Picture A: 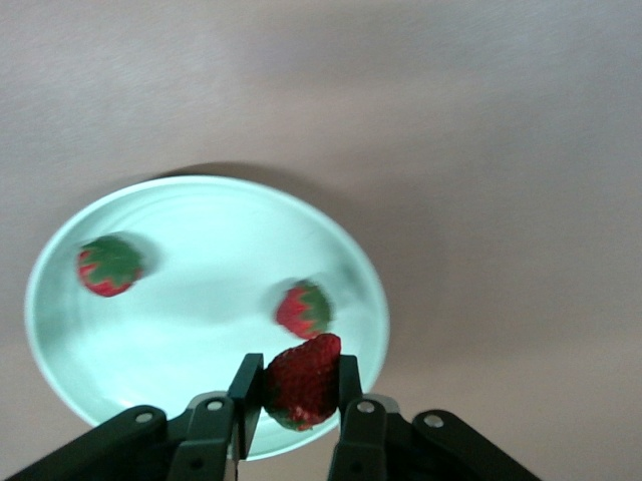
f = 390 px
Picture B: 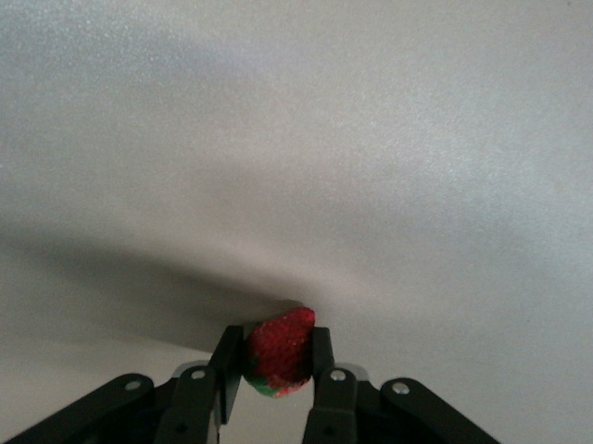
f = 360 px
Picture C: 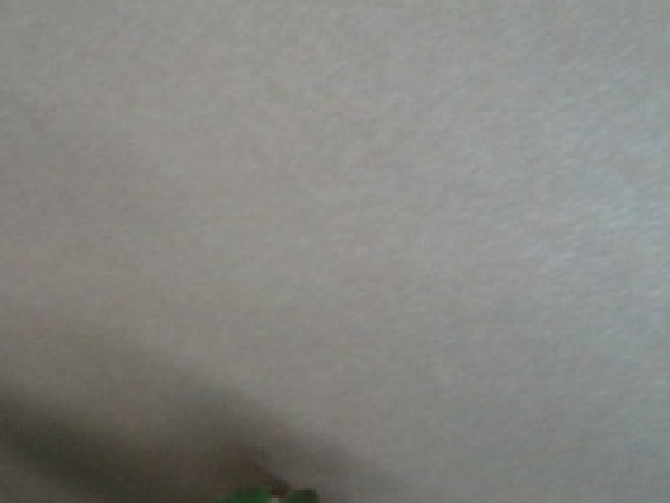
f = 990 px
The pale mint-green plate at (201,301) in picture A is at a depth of 23 cm.
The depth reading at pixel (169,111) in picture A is 19 cm.
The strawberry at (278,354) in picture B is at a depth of 14 cm.
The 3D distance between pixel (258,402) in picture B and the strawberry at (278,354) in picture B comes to 5 cm.
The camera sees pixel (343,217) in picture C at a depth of 16 cm.
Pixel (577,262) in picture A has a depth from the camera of 25 cm.
